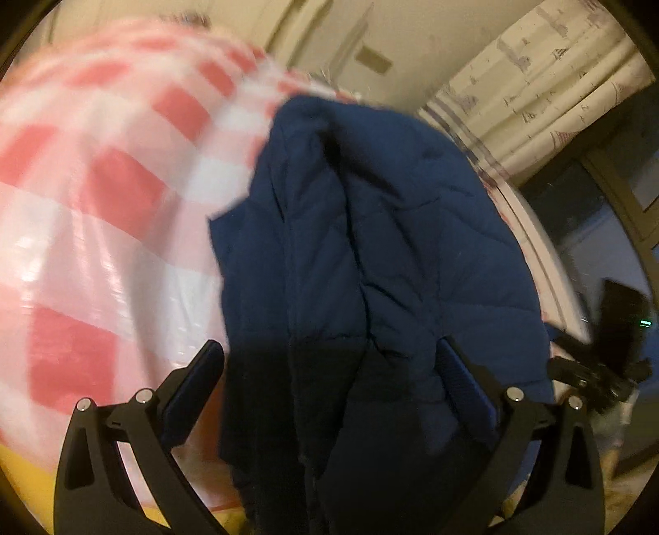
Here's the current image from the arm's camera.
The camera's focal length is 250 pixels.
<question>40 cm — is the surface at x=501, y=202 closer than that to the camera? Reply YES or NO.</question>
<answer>NO</answer>
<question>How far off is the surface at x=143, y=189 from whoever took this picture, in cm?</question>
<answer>10.2 cm</answer>
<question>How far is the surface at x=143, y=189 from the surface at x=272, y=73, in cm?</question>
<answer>36.0 cm</answer>
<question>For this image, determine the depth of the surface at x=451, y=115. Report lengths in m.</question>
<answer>0.785 m</answer>
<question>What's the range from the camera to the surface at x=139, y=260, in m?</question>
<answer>0.091 m</answer>
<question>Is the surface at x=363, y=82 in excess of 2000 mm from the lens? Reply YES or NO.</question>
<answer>NO</answer>
